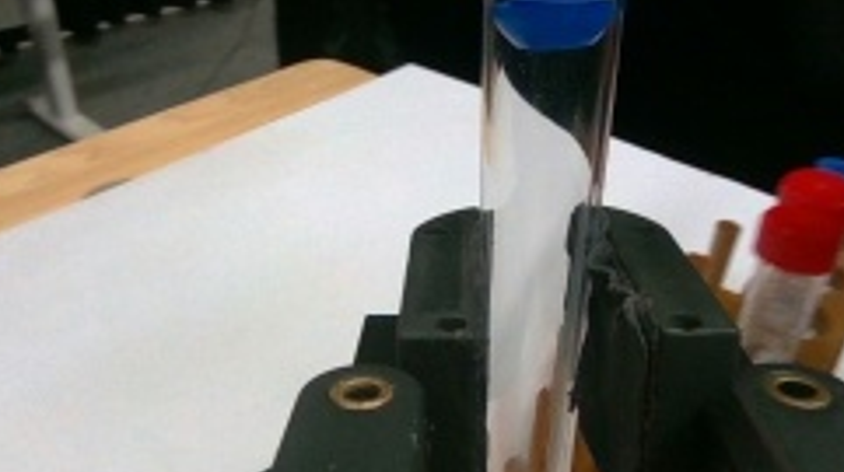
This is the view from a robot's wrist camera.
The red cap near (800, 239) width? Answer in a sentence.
A gripper closing on the red cap near (800, 239) needs an opening of about 2.0 cm.
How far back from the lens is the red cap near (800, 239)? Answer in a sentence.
In camera coordinates, the red cap near (800, 239) has a depth of 19.1 cm.
